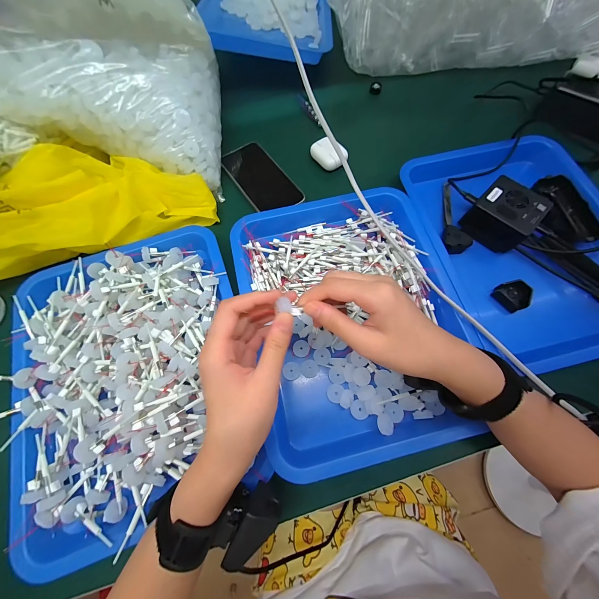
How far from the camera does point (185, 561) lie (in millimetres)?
188

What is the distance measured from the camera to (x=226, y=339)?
7.47 inches

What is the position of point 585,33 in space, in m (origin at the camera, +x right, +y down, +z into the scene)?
(0.503, -0.468, 0.450)

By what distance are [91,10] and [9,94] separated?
15.2 cm

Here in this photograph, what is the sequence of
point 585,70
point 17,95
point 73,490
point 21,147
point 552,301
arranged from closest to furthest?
point 73,490 → point 17,95 → point 21,147 → point 552,301 → point 585,70

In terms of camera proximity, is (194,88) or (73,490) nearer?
(73,490)

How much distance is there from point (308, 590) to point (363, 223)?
52.8cm

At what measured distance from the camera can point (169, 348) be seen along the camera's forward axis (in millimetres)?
272

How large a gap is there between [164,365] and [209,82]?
40.7cm

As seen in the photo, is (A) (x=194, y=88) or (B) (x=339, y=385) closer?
(B) (x=339, y=385)

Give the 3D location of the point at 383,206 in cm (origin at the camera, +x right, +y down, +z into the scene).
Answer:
(12.5, -13.8, 38.1)

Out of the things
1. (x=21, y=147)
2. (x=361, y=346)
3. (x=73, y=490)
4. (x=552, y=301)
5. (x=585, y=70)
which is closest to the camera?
(x=361, y=346)

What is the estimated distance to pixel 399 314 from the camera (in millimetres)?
188

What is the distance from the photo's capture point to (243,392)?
185mm

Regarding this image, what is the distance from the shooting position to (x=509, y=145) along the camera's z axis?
39.5 cm

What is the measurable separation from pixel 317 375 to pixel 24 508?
316 mm

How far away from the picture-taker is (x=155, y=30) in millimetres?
353

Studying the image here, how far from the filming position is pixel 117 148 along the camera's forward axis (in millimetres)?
357

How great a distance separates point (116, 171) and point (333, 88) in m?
0.426

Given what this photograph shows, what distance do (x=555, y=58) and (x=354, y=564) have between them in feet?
3.042

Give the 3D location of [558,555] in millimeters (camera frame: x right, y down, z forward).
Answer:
(229, 227, 227)

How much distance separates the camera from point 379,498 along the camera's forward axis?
0.445 m
